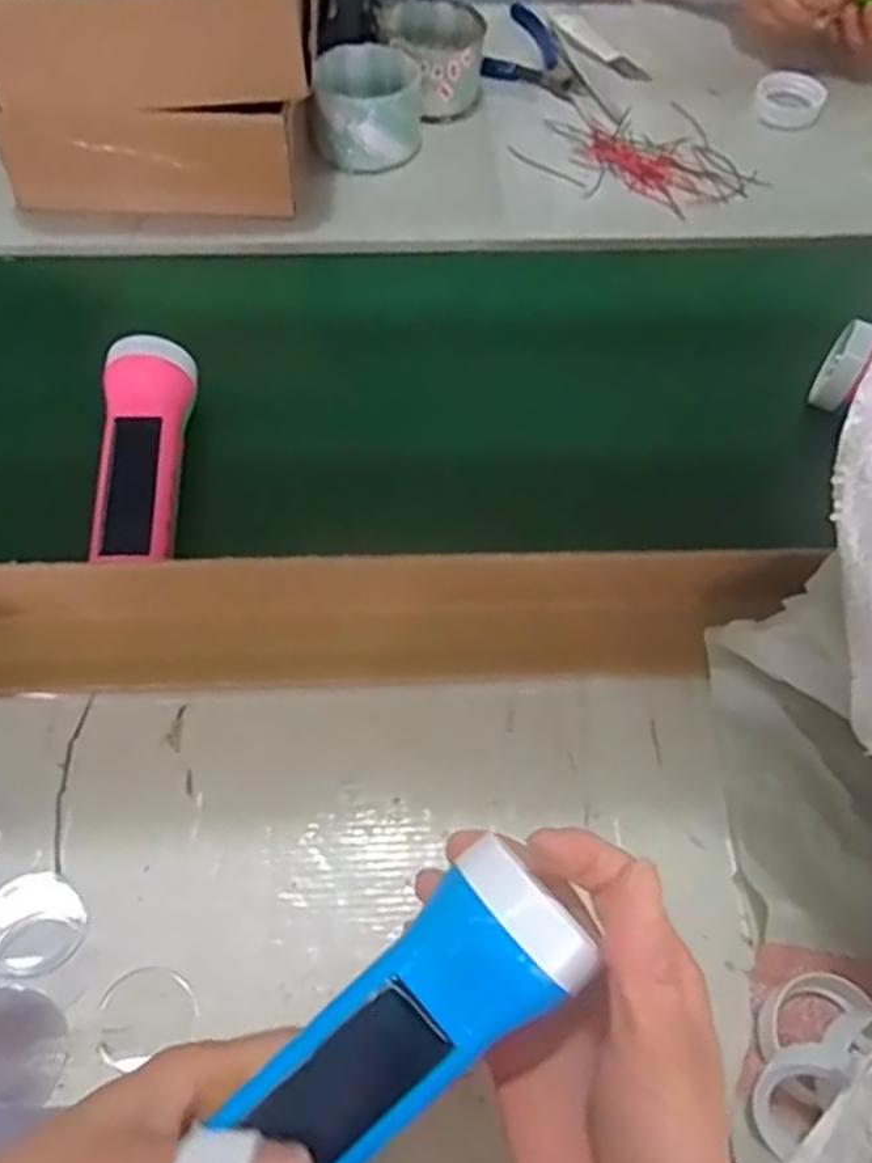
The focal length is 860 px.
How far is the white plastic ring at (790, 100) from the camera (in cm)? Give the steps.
Edge pixels: (754, 99), (826, 99)
Actual span ≈ 5.9 cm
Apparent span = 826 − 754 = 72 px
Depth = focal length × actual span / apparent span = 860 × 5.9 / 72 = 70.5 cm
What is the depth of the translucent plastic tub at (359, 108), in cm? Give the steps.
Edge pixels: (365, 42), (365, 174)
Actual span ≈ 10.2 cm
Apparent span = 174 − 42 = 132 px
Depth = focal length × actual span / apparent span = 860 × 10.2 / 132 = 66.5 cm
